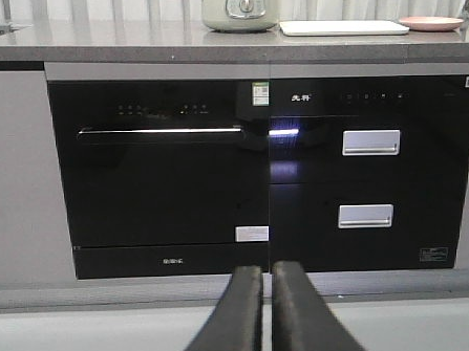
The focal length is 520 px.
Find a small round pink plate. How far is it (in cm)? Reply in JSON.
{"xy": [425, 23], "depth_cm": 159.1}
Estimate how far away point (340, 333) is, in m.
0.08
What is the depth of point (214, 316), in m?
0.09
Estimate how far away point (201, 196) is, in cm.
152.0
